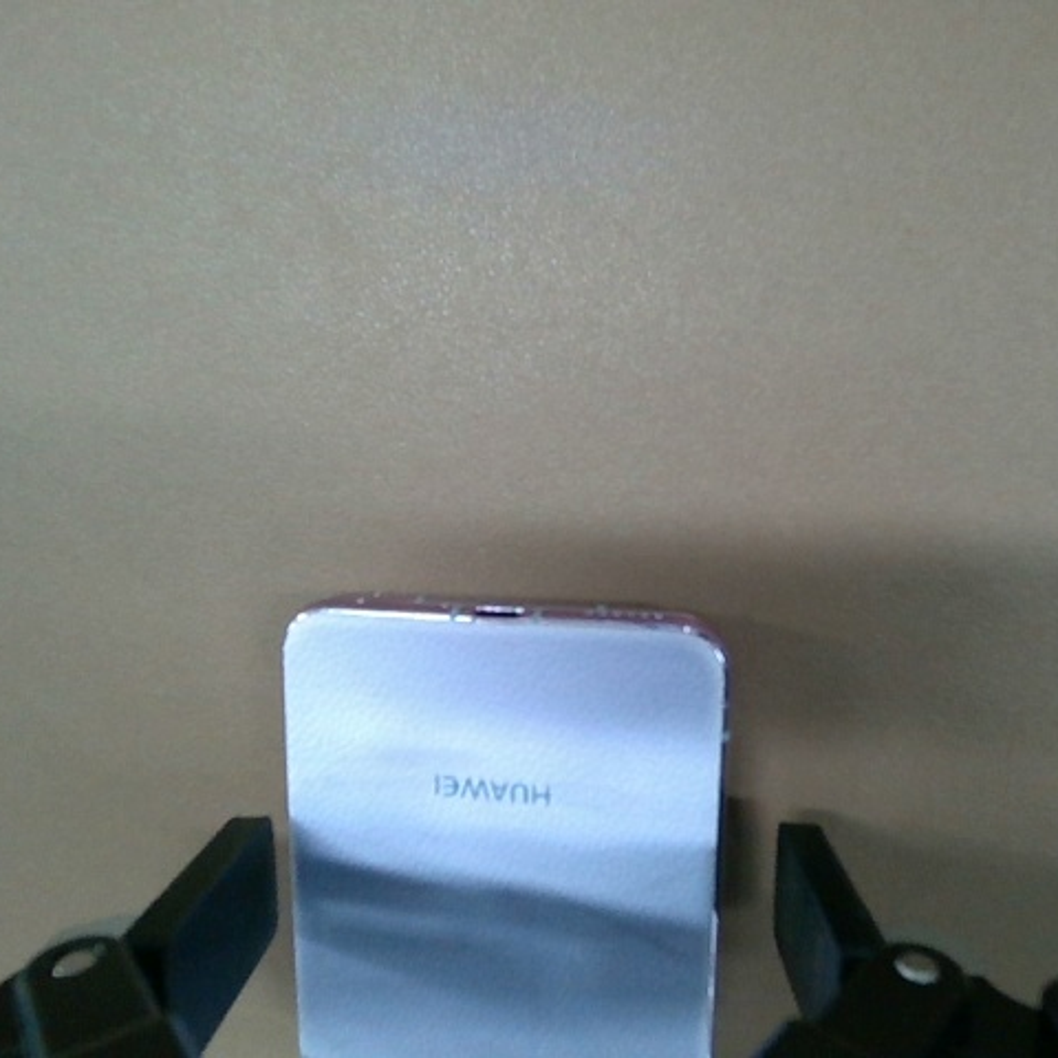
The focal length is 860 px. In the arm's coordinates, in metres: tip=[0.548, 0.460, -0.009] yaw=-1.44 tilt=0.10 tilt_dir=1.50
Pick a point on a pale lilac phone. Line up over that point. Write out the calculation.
Pale lilac phone: pixel (510, 827)
Spot straight below the gripper: (533, 842)
Offset right in the image ~ 0.000 m
Offset up in the image ~ 0.012 m
Image right, in the arm's axes = (cos(yaw), sin(yaw)) = (cos(-1.44), sin(-1.44)) = (0.130, -0.991)
Image up, in the arm's axes = (-sin(yaw), cos(yaw)) = (0.991, 0.130)
Move = offset right * image right + offset up * image up = 0.000 * (0.130, -0.991) + 0.012 * (0.991, 0.130) = (0.012, 0.002) m
New position = tip + move = (0.548, 0.460) + (0.012, 0.002) = (0.560, 0.462) m
Length of the move = sqrt(0.012**2 + 0.002**2) = 0.012 m
Already lined up (within 0.02 m)? 0.012 < 0.02, so yes
